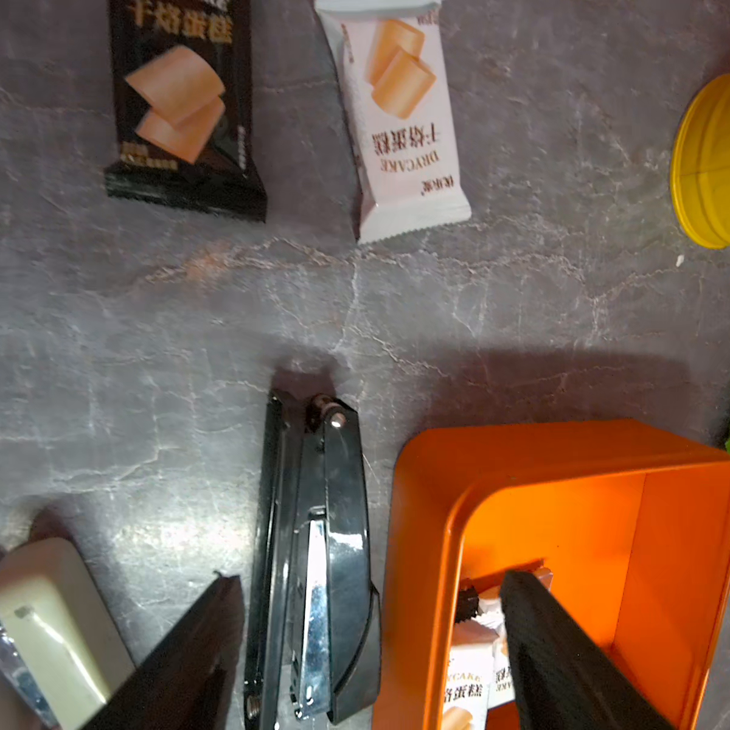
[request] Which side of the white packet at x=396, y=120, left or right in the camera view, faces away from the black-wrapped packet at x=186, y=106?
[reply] right
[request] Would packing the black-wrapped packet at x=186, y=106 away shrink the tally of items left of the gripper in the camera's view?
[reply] yes
